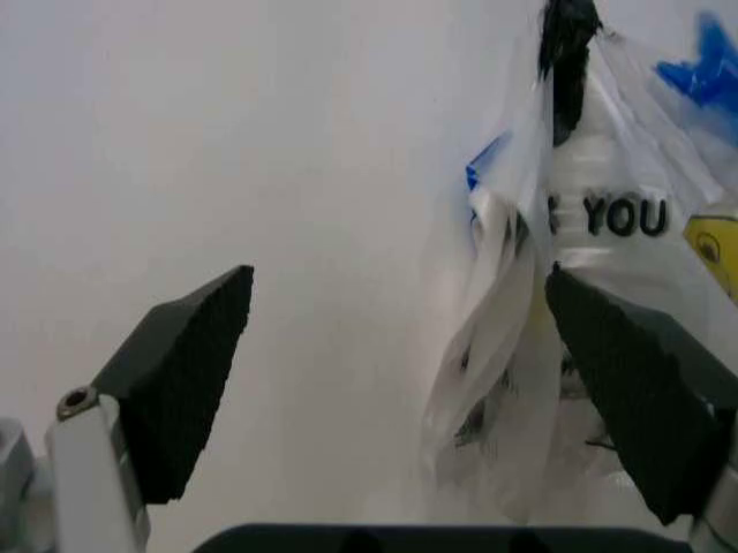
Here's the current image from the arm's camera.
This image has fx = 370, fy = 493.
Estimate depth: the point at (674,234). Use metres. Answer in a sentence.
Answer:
From where the picture was taken, the point at (674,234) is about 0.415 m away.
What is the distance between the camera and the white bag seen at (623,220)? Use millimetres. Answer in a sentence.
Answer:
The white bag seen at (623,220) has a depth from the camera of 423 mm.
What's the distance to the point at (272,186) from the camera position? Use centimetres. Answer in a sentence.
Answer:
From the lens, the point at (272,186) is about 42.0 cm away.
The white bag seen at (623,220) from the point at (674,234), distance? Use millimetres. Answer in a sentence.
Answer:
The vector from the white bag seen at (623,220) to the point at (674,234) has a length of 54 mm.
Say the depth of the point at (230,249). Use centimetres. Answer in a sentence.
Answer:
In camera coordinates, the point at (230,249) has a depth of 42.7 cm.
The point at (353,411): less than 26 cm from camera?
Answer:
No
